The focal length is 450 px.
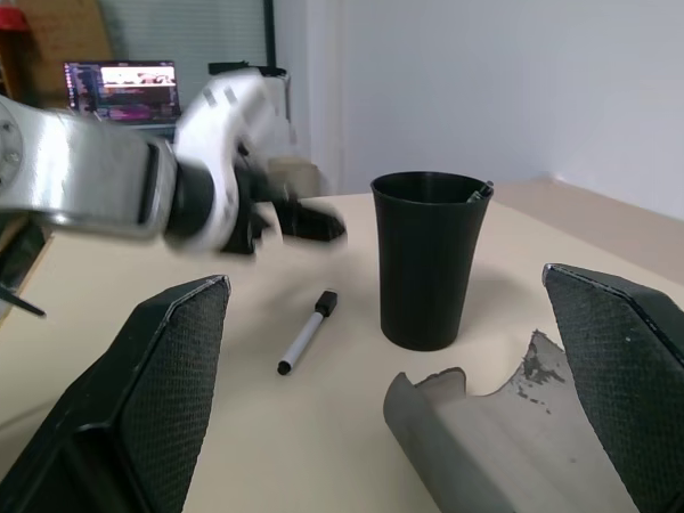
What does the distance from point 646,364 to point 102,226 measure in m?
0.21

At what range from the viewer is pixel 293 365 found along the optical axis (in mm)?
302

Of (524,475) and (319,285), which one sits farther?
(319,285)

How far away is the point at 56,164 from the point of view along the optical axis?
0.20 meters

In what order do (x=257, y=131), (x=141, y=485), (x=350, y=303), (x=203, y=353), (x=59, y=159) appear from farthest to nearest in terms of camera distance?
(x=350, y=303)
(x=257, y=131)
(x=59, y=159)
(x=203, y=353)
(x=141, y=485)

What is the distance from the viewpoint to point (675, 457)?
6.2cm

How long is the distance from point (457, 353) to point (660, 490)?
261 millimetres

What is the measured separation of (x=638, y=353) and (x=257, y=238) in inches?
9.69

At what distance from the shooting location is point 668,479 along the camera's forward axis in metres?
0.06

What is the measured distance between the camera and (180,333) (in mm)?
74

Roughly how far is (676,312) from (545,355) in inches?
8.84

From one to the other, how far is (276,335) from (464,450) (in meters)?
0.18

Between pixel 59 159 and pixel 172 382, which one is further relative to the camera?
pixel 59 159

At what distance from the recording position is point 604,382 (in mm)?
78

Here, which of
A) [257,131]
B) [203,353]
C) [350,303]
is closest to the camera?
[203,353]

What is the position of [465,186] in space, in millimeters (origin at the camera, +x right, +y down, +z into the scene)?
(90, -51, 326)

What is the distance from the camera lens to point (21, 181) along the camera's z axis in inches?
7.46

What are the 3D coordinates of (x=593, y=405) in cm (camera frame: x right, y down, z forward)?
(4.6, 2.7, 8.1)

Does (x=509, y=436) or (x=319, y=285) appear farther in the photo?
(x=319, y=285)

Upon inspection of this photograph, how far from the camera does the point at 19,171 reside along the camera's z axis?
0.622ft

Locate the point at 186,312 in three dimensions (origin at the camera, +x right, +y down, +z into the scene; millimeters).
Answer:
(-27, 10, 78)

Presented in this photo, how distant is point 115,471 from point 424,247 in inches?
9.73

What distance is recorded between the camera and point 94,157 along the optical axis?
0.20 m
